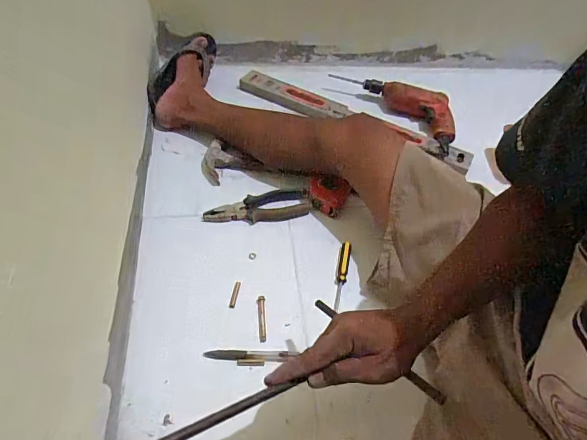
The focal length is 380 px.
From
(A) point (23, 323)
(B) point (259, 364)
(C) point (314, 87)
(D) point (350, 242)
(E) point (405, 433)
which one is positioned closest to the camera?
(E) point (405, 433)

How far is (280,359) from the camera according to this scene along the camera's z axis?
1.781 feet

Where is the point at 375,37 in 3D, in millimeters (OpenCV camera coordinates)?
(203, -455, 946)

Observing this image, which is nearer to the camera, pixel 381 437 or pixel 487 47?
pixel 381 437

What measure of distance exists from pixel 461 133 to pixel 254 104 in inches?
27.91

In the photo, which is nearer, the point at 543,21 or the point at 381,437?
the point at 381,437

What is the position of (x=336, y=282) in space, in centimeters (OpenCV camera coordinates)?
(7.0, 10.2, 62.5)

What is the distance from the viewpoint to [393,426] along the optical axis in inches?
19.30

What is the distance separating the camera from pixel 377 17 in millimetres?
854

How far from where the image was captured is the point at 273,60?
3.191 ft

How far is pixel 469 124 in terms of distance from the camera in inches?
48.01

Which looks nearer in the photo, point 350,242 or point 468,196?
point 468,196

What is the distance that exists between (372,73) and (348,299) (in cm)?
71.0

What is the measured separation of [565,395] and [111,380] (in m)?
0.52

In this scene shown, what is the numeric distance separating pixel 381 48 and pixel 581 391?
0.92 m

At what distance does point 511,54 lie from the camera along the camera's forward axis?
3.576 feet

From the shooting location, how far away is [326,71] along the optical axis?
3.366ft

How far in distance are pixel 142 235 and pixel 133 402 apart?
0.26m

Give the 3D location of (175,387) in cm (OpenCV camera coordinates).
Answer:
(-15.9, 22.6, 52.1)

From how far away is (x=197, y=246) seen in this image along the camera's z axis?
2.156ft

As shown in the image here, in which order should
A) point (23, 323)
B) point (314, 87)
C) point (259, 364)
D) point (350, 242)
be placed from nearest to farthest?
point (259, 364) → point (350, 242) → point (23, 323) → point (314, 87)

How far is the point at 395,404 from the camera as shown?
1.653 feet

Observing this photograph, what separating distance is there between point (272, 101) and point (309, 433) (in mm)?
706
